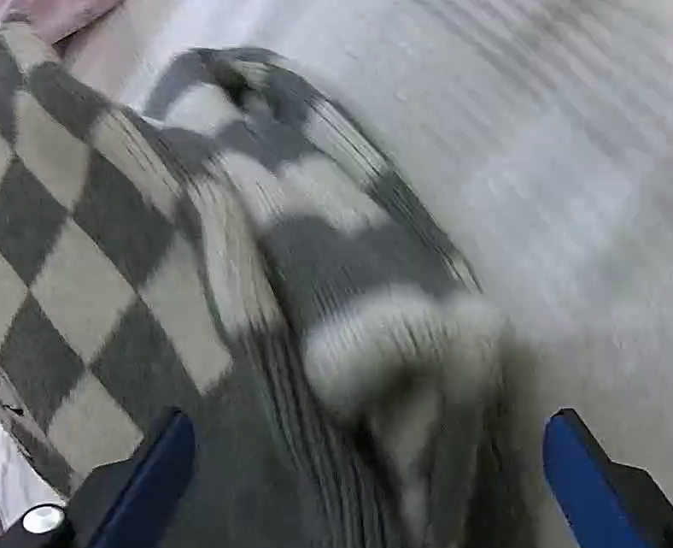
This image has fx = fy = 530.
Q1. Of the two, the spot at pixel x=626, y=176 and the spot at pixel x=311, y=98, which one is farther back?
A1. spot at pixel x=311, y=98

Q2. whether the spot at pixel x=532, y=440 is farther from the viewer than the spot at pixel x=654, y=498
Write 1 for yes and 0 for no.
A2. 1

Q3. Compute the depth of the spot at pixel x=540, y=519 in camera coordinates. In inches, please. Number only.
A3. 7.3

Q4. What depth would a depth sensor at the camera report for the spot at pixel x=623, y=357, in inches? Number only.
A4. 6.6

